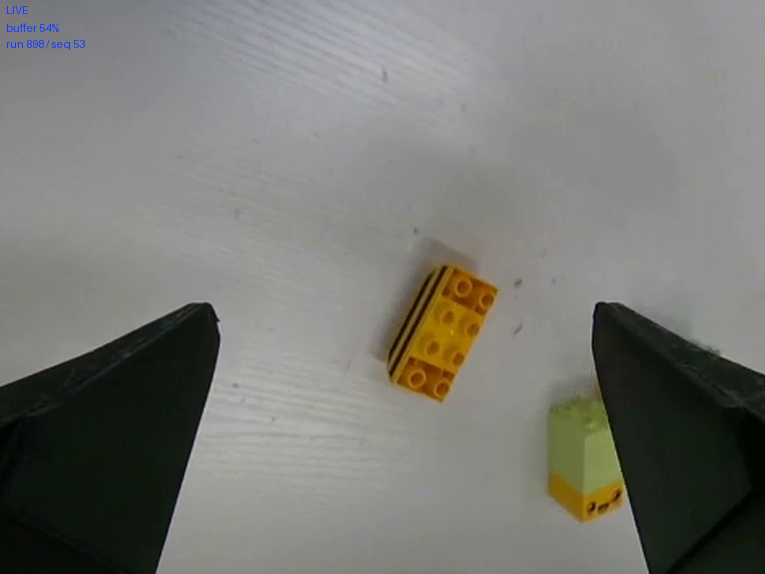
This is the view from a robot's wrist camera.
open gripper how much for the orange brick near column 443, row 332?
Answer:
About 3.6 centimeters.
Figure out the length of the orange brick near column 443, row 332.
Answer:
Somewhere around 6.3 centimeters.
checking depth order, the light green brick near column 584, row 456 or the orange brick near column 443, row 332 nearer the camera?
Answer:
The orange brick is closest.
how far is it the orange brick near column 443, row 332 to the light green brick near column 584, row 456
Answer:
They're about 12.0 centimeters apart.
